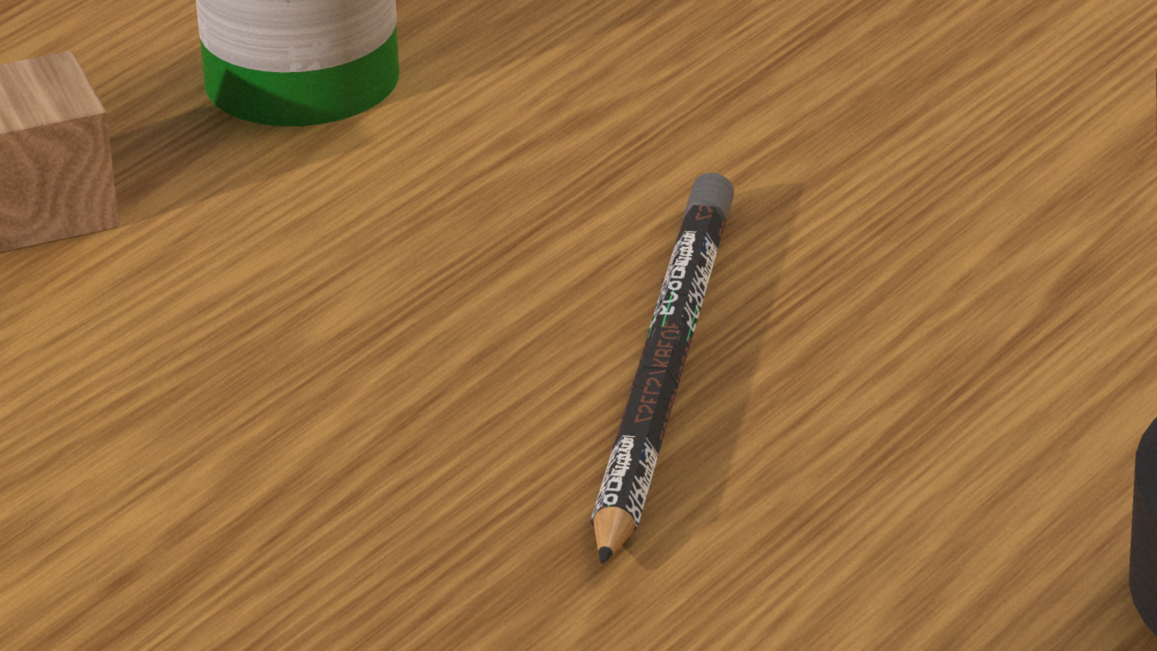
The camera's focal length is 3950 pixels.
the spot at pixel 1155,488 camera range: 756 mm
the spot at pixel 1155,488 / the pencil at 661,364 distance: 128 mm
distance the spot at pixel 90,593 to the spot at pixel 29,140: 140 mm
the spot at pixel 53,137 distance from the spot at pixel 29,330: 47 mm
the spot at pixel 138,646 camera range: 779 mm
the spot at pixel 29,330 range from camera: 877 mm
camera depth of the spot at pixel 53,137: 895 mm
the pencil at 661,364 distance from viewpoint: 841 mm
